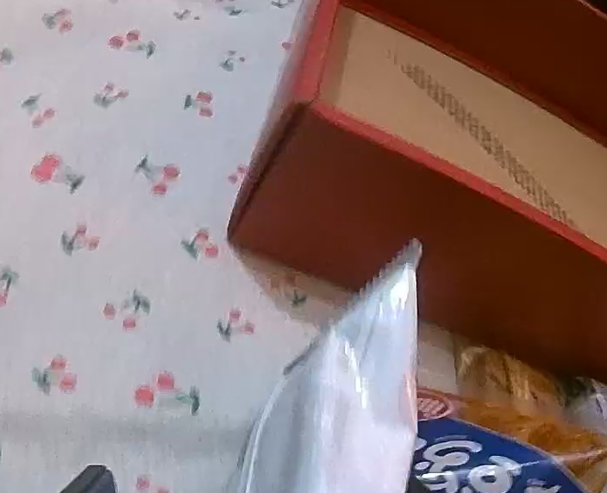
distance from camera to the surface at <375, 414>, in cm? 13.5 centimetres
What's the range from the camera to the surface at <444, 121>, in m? 0.301 metres
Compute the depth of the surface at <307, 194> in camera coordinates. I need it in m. 0.191 metres
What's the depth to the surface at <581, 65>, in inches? 12.9 inches
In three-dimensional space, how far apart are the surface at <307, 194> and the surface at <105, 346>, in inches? 2.9 inches
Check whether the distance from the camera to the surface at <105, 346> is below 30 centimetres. Yes
